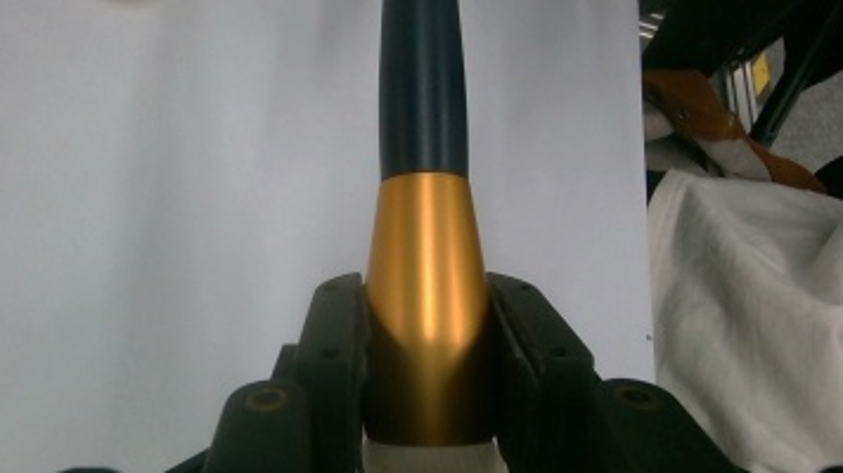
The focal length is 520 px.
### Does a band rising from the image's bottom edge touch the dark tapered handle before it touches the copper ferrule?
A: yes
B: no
B: no

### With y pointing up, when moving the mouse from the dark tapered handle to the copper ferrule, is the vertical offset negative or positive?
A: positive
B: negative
B: negative

